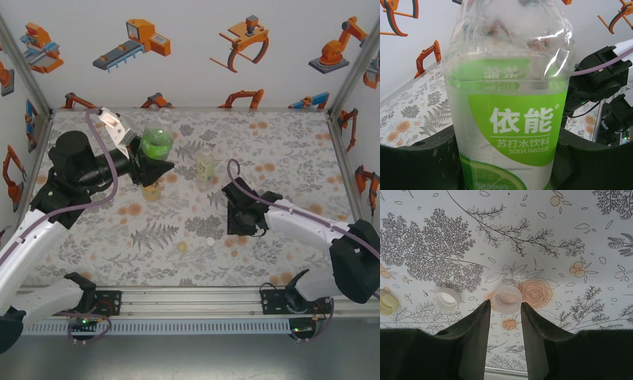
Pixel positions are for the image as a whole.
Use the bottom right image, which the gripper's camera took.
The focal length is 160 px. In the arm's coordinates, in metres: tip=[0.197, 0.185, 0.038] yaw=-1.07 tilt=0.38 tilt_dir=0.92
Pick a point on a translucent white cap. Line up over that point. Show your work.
Translucent white cap: at (507, 298)
Spot straight below the gripper: (509, 289)
Offset right in the image ≈ -0.002 m
Offset up in the image ≈ -0.012 m
Image right, in the arm's axes = (cos(yaw), sin(yaw)) = (cos(-1.07), sin(-1.07)) = (0.480, -0.877)
Image up, in the arm's axes = (-sin(yaw), cos(yaw)) = (0.877, 0.480)
Move = offset right × image right + offset up × image up = -0.002 × (0.480, -0.877) + (-0.012) × (0.877, 0.480) = (-0.011, -0.004) m
New position = tip + move = (0.197, 0.185) + (-0.011, -0.004) = (0.186, 0.181) m
Distance to move = √((-0.011)² + (-0.004)²) = 0.012 m
Lined up already (within 0.02 m)? 0.012 < 0.02, so yes
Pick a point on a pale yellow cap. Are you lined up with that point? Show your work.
Pale yellow cap: at (386, 303)
Spot straight below the gripper: (509, 289)
Offset right in the image ≈ -0.168 m
Offset up in the image ≈ -0.036 m
Image right, in the arm's axes = (cos(yaw), sin(yaw)) = (cos(-1.07), sin(-1.07)) = (0.480, -0.877)
Image up, in the arm's axes = (-sin(yaw), cos(yaw)) = (0.877, 0.480)
Move = offset right × image right + offset up × image up = -0.168 × (0.480, -0.877) + (-0.036) × (0.877, 0.480) = (-0.112, 0.130) m
New position = tip + move = (0.197, 0.185) + (-0.112, 0.130) = (0.085, 0.315) m
Distance to move = √((-0.112)² + 0.130²) = 0.172 m
Lined up (within 0.02 m)? 0.172 ≥ 0.02, so no
